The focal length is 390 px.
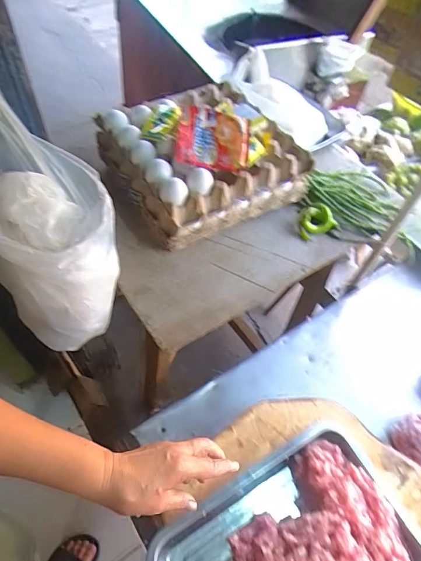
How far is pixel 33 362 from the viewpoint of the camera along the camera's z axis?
118.9 cm

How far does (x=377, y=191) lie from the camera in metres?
0.802

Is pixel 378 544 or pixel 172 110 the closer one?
pixel 378 544

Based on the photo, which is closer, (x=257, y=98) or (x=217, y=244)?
(x=217, y=244)

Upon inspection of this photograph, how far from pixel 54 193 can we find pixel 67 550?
100.6cm

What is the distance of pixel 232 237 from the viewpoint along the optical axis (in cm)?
70.1

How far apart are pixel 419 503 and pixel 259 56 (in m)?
0.893

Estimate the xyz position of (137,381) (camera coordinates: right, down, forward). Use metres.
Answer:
(-0.275, 0.381, 1.468)

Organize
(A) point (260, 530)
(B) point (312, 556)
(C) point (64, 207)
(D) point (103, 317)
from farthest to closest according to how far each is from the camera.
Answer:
(D) point (103, 317)
(C) point (64, 207)
(A) point (260, 530)
(B) point (312, 556)

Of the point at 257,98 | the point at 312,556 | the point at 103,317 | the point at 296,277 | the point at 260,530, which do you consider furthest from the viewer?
the point at 257,98

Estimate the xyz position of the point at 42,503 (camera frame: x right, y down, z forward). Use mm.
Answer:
(-490, 650, 1130)

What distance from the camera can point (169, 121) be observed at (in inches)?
26.17

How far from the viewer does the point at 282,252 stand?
697 mm

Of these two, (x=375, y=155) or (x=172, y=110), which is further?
(x=375, y=155)

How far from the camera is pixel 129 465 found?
0.408m

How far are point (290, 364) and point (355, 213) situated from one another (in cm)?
31.8

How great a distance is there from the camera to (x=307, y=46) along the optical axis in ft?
3.257

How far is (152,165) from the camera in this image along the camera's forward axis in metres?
0.614

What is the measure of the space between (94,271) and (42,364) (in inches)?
31.83

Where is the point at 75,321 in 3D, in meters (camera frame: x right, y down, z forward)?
(-0.193, 0.059, 0.556)

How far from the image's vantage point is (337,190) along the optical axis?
769 millimetres

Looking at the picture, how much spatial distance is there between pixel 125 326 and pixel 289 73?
97.7 cm

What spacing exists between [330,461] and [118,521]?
0.866 meters
